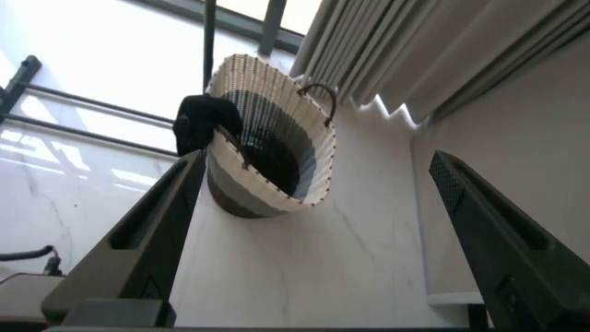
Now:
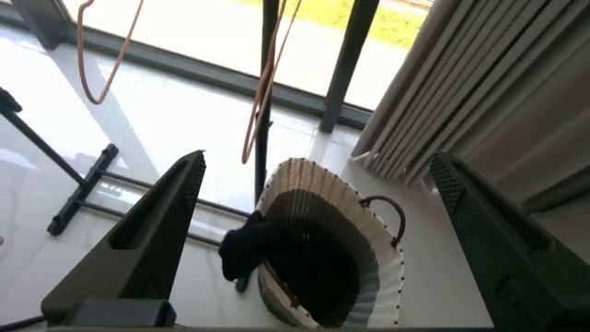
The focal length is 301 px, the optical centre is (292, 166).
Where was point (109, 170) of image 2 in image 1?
[33, 82]
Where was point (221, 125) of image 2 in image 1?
[158, 41]
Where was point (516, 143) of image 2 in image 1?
[425, 56]
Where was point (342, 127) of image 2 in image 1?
[279, 51]
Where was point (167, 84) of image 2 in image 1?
out of view
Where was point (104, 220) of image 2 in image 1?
[34, 133]
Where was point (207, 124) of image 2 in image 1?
[143, 40]
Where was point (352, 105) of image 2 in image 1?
[287, 30]
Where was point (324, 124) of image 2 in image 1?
[263, 47]
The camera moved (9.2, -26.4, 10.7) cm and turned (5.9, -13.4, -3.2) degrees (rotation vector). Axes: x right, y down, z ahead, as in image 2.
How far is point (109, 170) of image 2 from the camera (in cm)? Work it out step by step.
Same point in image 1: (33, 82)
Lens distortion: too large to triangulate
Depth ≈ 130.7 cm
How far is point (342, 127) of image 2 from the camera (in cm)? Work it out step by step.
Same point in image 1: (279, 51)
Lens distortion: small
Corrected for the turn = (279, 51) rotated by (-5.9, 13.4, 3.2) degrees = (355, 85)
Parallax in y = 85 - 127 = -42 px
Pixels from centre = 85 - 166 = -81 px
Depth = (focal length · move down - pixels from centre · move ahead) / parallax = (301 · (-26.4) - (-81) · 10.7) / (-42) = (-7946.4 - (-866.7)) / (-42) = -7079.7 / (-42) = 168.6 cm
